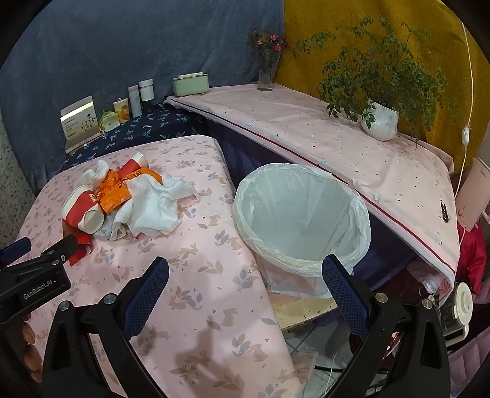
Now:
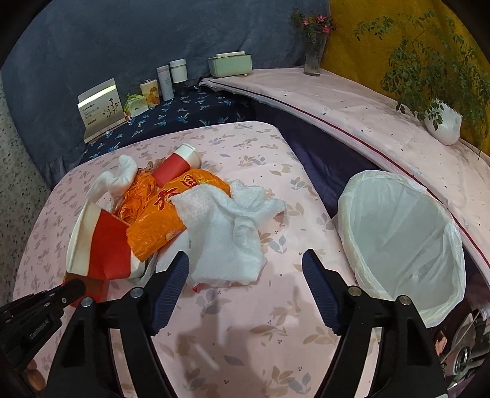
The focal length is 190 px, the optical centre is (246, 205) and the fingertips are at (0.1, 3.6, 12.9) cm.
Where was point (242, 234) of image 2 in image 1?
[163, 201]
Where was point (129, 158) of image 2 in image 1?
[104, 161]
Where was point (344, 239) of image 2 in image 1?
[233, 207]
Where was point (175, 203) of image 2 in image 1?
[127, 183]
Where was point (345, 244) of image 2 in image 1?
[233, 210]
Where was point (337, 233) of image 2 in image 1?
[231, 205]
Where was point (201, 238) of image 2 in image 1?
[140, 204]
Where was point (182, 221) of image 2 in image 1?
[130, 193]
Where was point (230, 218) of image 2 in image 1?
[158, 194]
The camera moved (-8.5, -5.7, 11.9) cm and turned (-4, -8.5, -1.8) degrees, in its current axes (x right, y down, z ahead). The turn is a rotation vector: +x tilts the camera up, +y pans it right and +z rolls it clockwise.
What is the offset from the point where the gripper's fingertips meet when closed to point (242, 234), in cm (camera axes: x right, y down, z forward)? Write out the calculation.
Match in image 1: (163, 201)
Lens distortion: too large to triangulate
Depth ≈ 17.9 cm
Right of the camera = (x − centre x) × depth ÷ focal length = (242 − 246) × 17.9 ÷ 190 = -0.4 cm
Down from the camera = (y − centre y) × depth ÷ focal length = (234 − 205) × 17.9 ÷ 190 = 2.7 cm
Offset = (right, down, depth) − fingertips = (-0.4, 2.7, 17.9) − (0.1, 3.6, 12.9) = (-0.5, -0.9, 5.0) cm
Is that point where the fingertips would close? no
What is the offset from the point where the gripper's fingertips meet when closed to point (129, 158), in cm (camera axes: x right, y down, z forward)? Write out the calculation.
Match in image 1: (104, 161)
Lens distortion: too large to triangulate
Depth ≈ 21.9 cm
Right of the camera ≈ -16.1 cm
Down from the camera ≈ -6.6 cm
Offset = (right, down, depth) − fingertips = (-16.1, -6.6, 21.9) − (0.1, 3.6, 12.9) = (-16.2, -10.2, 9.0) cm
Is that point where the fingertips would close? no
